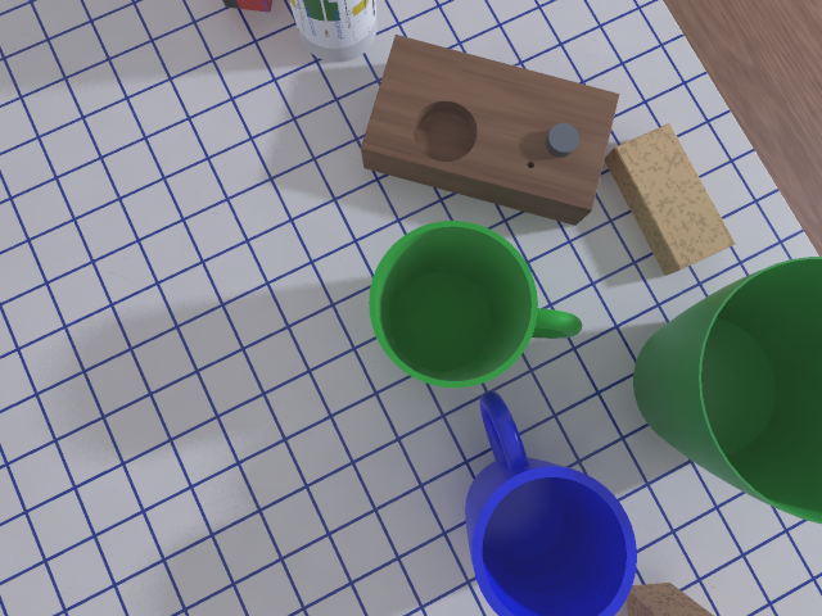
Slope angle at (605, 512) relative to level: 86°
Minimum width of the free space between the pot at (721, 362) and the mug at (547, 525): 4 cm
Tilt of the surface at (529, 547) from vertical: 90°
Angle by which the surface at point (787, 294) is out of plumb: 9°
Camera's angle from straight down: 8°
